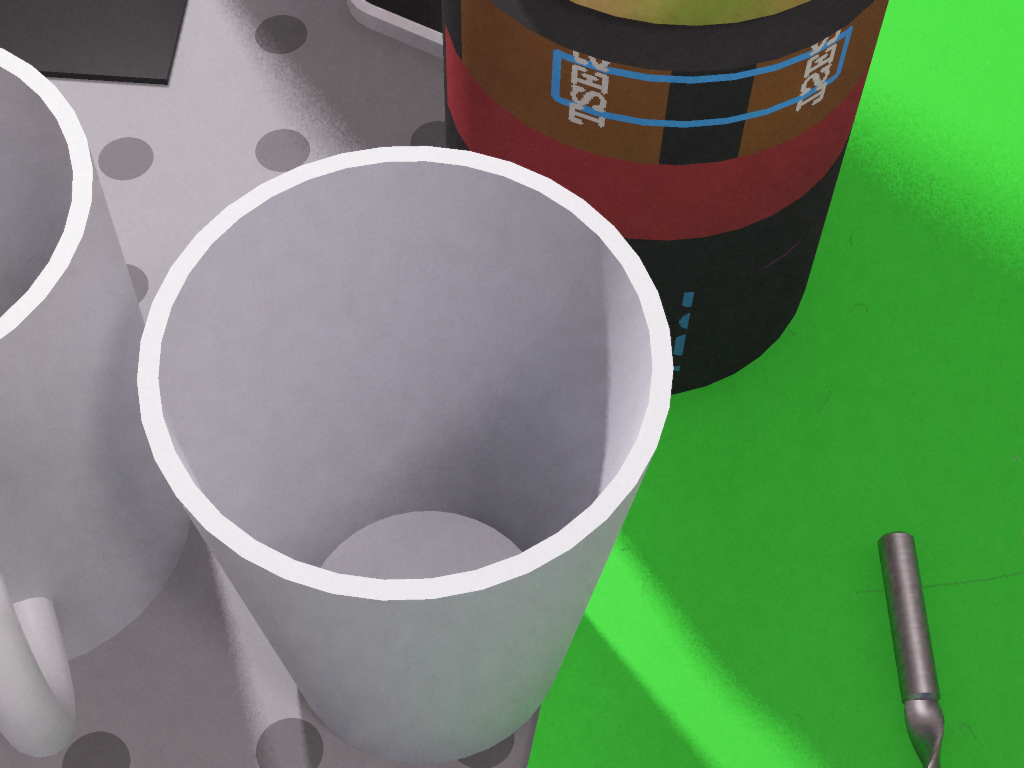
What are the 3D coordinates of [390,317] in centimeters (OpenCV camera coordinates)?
(-2.1, -1.2, 29.2)

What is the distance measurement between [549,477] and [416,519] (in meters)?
0.041

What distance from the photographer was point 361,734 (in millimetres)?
305

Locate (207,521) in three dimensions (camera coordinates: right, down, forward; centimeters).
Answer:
(-4.2, 1.9, 23.0)

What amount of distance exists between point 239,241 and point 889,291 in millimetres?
171

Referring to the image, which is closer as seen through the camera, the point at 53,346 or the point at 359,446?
the point at 53,346

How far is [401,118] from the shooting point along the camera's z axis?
402 millimetres

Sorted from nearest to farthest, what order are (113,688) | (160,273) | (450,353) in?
1. (450,353)
2. (113,688)
3. (160,273)

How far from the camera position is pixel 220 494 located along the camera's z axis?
27.1cm

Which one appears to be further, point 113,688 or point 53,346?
point 113,688

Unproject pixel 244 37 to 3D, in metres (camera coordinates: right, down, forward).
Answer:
(-0.066, -0.085, 0.415)

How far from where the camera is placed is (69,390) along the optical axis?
0.268 meters

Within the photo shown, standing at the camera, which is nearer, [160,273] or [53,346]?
[53,346]

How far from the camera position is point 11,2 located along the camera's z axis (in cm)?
41.7

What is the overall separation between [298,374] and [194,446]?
0.037 metres

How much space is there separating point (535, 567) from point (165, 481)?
0.385 feet

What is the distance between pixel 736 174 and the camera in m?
0.292

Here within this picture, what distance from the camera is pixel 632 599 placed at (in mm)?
336

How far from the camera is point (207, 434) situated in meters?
0.267

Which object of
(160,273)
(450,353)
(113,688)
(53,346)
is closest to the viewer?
(53,346)

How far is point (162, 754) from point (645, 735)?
92mm

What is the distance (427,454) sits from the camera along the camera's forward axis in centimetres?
32.5

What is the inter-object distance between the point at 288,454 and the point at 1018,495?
153 millimetres
